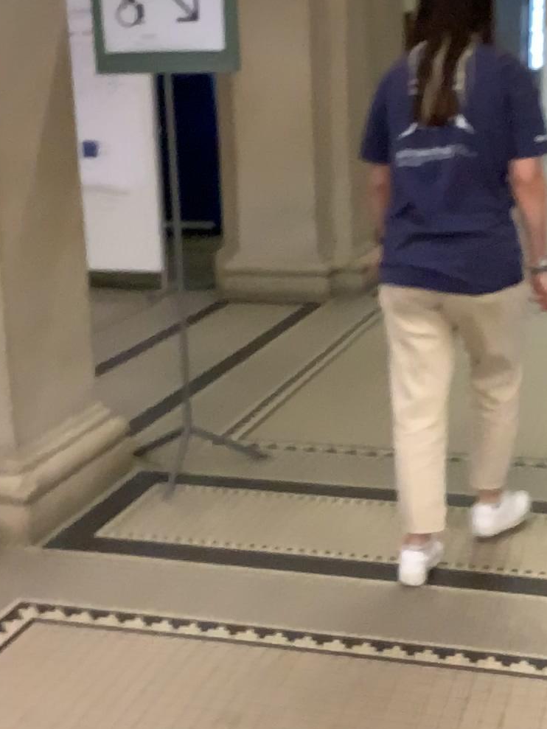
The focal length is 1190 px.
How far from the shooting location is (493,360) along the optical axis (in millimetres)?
3349

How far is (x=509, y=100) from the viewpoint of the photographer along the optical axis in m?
3.06

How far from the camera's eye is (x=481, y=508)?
358 centimetres

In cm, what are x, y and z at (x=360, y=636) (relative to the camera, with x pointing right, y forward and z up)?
(22, 308, -70)

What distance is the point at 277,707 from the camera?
276 cm

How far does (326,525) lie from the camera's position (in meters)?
3.79

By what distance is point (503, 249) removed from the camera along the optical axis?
310 centimetres

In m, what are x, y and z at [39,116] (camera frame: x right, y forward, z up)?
(-0.76, 3.90, 0.81)

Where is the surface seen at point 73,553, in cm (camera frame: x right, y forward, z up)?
(-60, 368, -57)

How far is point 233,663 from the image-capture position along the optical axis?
2975mm

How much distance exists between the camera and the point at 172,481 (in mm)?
4222

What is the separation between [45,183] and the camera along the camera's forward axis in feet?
13.0
